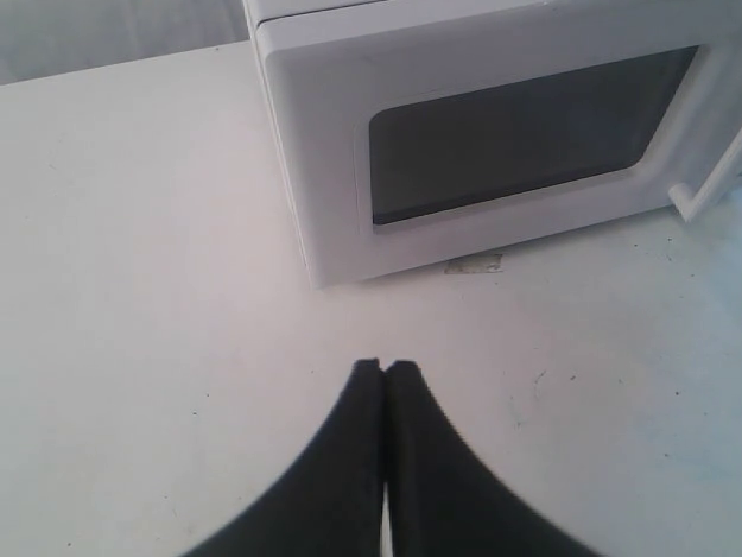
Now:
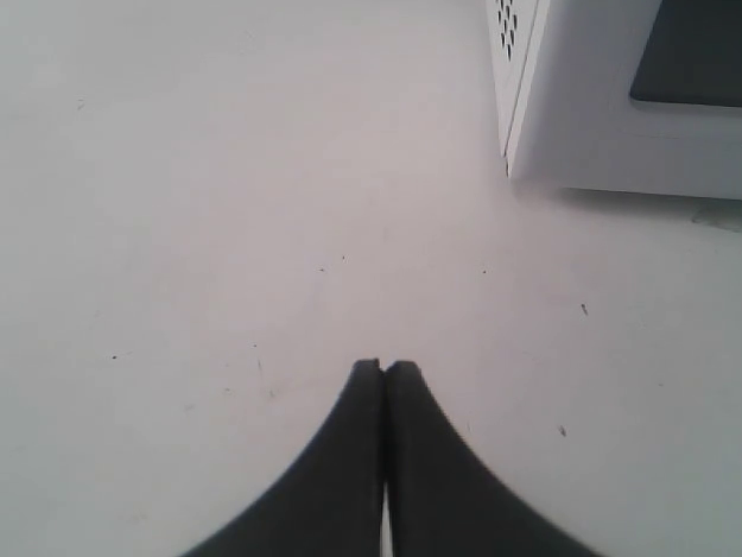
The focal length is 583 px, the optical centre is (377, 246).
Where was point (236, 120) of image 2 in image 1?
[81, 276]
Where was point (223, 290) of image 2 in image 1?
[128, 457]
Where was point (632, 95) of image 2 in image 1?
[374, 222]
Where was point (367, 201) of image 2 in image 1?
[214, 331]
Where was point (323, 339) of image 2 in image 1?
[212, 473]
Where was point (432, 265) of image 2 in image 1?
[275, 378]
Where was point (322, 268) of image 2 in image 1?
[196, 411]
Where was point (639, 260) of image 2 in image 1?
[413, 323]
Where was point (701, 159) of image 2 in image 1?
[435, 246]
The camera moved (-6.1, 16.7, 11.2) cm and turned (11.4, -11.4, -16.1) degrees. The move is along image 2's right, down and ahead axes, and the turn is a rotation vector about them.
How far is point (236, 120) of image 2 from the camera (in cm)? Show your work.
Same point in image 1: (81, 276)
Lens distortion: small
With the camera's turn undone = (81, 276) rotated by (-11.4, 11.4, 16.1) degrees = (198, 323)
Parallax in y = 323 − 120 = 203 px
Pixels from centre = 323 − 246 = 77 px
Depth = (focal length × move down − pixels from centre × move ahead) ÷ parallax = (583 × 16.7 − 77 × 11.2) ÷ 203 = (9736.1 − 862.4) ÷ 203 = 8873.7 ÷ 203 = 43.7 cm
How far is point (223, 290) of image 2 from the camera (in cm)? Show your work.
Same point in image 1: (128, 457)
Lens distortion: small
With the camera's turn undone = (128, 457) rotated by (-11.4, 11.4, 16.1) degrees = (177, 512)
Parallax in y = 512 − 290 = 222 px
Pixels from centre = 512 − 246 = 266 px
Depth = (focal length × move down − pixels from centre × move ahead) ÷ parallax = (583 × 16.7 − 266 × 11.2) ÷ 222 = (9736.1 − 2979.2) ÷ 222 = 6756.9 ÷ 222 = 30.4 cm
